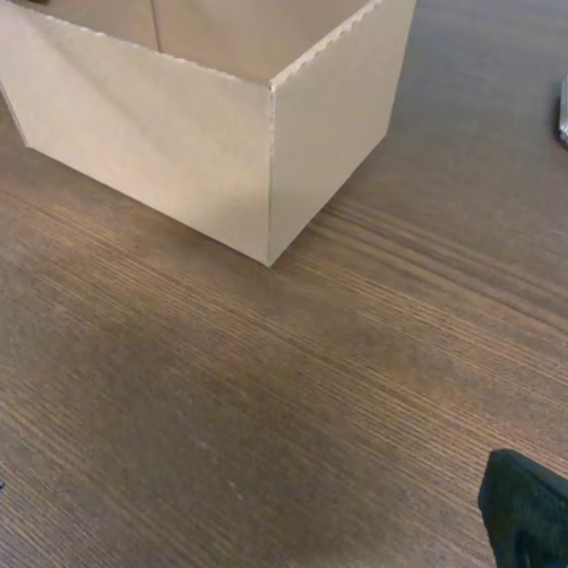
The box at pixel x=209, y=101 lies ahead of the gripper tips, along the gripper axis, by 5.7 inches.
The end effector points straight at the box at pixel x=209, y=101 after shifting 0.5 inches to the left and 2.0 inches up.
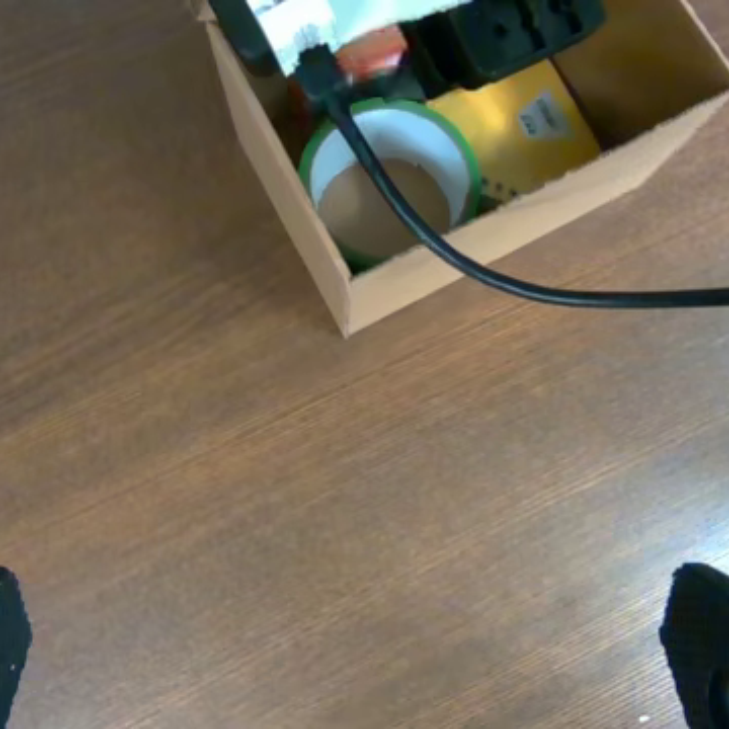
The yellow block at pixel x=517, y=118 lies ahead of the gripper tips, along the gripper axis, by 12.4 inches.
The end effector points straight at the box at pixel x=651, y=77 after shifting 5.7 inches to the right and 2.3 inches up.
